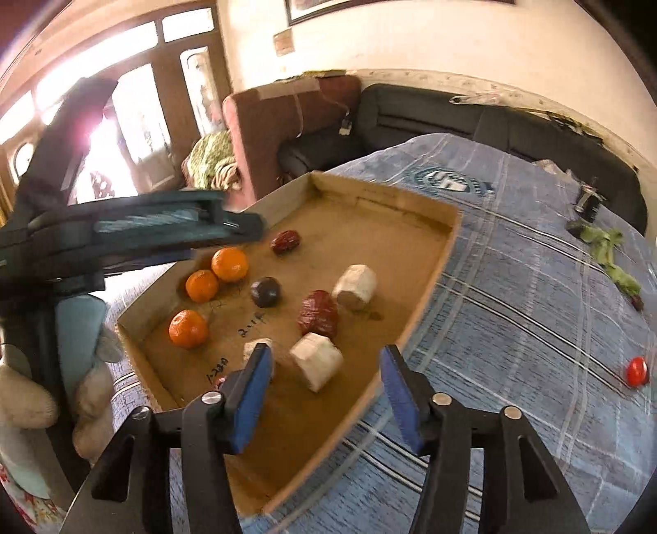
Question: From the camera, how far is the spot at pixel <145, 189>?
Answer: 2.292 metres

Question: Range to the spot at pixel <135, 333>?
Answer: 0.191 metres

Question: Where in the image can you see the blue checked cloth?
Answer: <513, 296>

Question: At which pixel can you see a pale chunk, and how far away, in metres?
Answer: <316, 360>, 0.146 metres

